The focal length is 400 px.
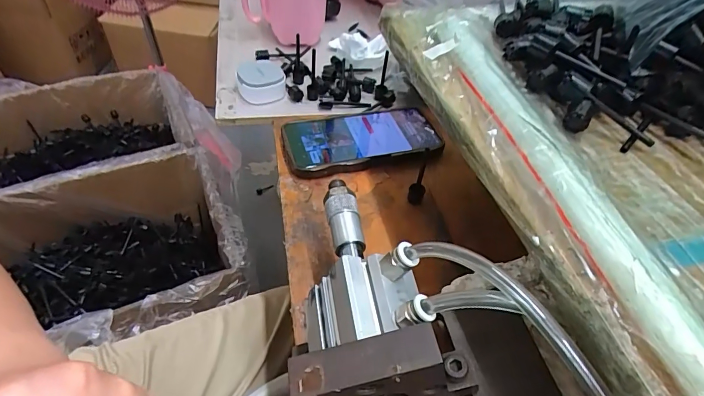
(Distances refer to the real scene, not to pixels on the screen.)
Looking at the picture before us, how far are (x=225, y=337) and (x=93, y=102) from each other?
2.622 ft

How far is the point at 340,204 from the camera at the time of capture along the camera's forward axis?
0.28 metres

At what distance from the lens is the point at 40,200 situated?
0.71 meters

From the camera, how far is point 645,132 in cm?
25.4

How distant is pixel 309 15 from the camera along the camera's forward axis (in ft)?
1.91

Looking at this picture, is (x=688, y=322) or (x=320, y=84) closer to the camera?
(x=688, y=322)

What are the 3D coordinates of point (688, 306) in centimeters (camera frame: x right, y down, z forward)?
(12.8, 4.1, 15.2)

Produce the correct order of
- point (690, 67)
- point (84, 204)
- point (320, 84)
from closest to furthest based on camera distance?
point (690, 67), point (320, 84), point (84, 204)

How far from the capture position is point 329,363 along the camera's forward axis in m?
0.18

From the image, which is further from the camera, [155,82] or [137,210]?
[155,82]

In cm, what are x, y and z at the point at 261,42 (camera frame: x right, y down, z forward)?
(-12.9, -22.1, 57.1)

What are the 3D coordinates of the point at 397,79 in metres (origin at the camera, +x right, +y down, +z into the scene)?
(0.056, -0.144, 0.489)

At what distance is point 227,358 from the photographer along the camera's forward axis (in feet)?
1.44

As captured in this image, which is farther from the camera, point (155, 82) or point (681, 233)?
point (155, 82)

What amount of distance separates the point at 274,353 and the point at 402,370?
1.005 feet

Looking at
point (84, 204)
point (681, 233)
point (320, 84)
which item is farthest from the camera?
point (84, 204)

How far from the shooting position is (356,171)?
405mm

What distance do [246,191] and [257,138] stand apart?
0.19m

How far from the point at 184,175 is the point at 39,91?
42.2 cm

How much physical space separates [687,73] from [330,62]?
377 mm

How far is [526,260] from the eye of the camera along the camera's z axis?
0.28 metres

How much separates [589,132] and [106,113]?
105.9 cm

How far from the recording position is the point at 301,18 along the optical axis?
60.0 centimetres
